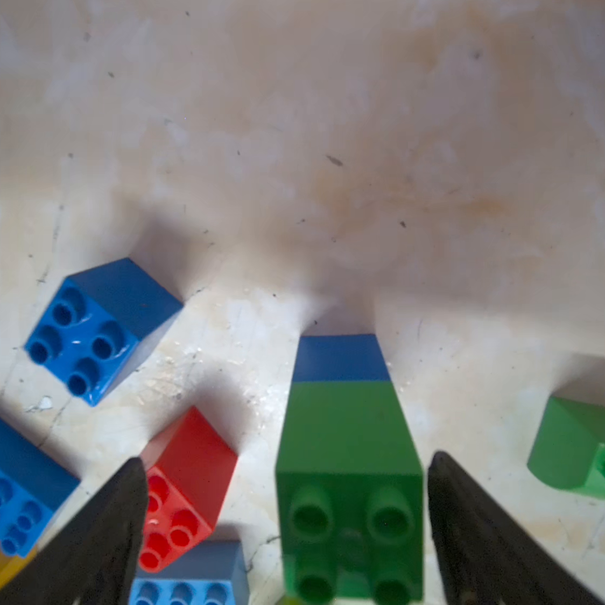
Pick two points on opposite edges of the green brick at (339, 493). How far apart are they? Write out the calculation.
Actual size ~ 2.9 cm
Edges: (278, 494), (422, 492)
Size in pixels = sqrt((422 - 278)**2 + (494 - 492)**2) = 144 px
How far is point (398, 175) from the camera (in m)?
0.137
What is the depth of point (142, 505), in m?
0.095
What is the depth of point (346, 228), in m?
0.142
